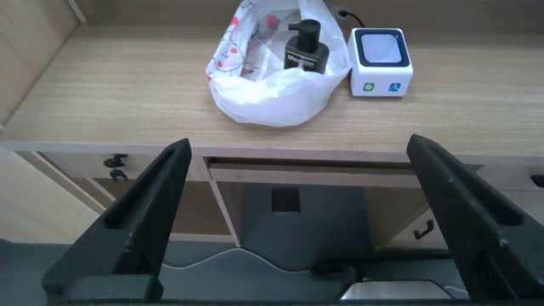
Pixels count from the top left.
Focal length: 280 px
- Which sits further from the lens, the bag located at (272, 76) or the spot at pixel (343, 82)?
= spot at pixel (343, 82)
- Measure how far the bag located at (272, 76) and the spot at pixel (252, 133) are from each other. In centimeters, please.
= 9.6
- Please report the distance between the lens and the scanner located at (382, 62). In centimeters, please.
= 47.3
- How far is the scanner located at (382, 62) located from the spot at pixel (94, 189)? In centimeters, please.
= 69.9
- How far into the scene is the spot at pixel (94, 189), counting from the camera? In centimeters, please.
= 68.8
